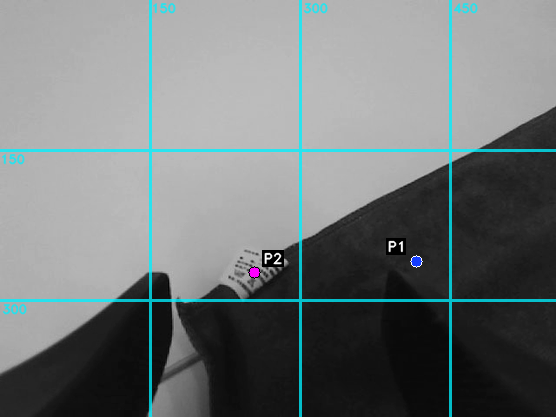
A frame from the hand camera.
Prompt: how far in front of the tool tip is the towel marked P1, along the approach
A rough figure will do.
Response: 0.08 m

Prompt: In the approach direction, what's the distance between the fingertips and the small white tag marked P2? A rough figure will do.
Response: 0.08 m

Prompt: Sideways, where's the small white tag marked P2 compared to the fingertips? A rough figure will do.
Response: left: 0.01 m

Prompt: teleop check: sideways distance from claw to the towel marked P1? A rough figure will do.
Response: right: 0.07 m

